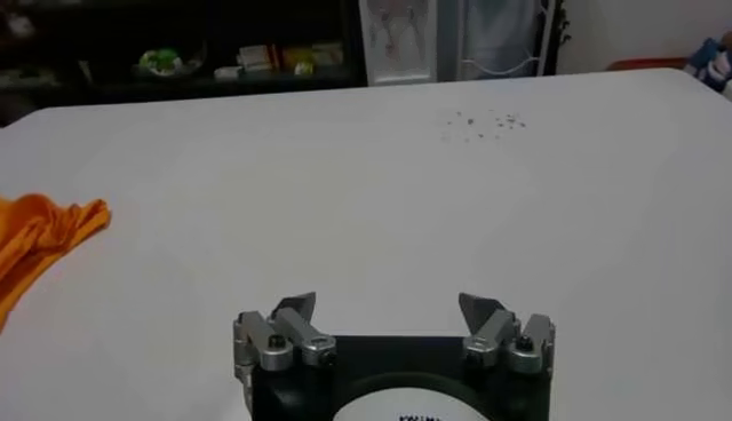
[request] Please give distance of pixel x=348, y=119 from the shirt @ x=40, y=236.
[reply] approximately 40.4 cm
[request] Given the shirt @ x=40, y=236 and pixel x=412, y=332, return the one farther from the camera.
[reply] the shirt @ x=40, y=236
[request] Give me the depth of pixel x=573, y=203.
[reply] approximately 37.8 cm
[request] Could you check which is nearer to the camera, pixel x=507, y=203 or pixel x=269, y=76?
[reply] pixel x=507, y=203
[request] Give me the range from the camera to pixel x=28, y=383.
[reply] approximately 28.7 cm
